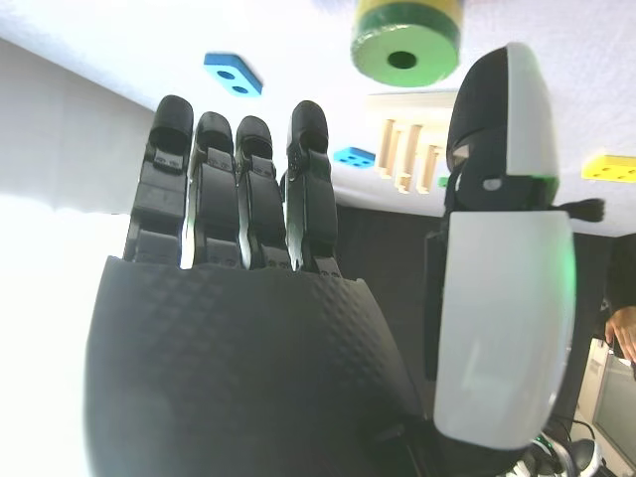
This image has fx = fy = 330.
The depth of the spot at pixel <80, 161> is 34 centimeters.
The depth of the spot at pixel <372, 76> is 15 centimeters.
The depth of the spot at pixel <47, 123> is 30 centimeters.
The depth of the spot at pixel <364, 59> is 14 centimeters.
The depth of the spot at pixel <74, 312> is 38 centimeters.
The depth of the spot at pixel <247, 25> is 19 centimeters.
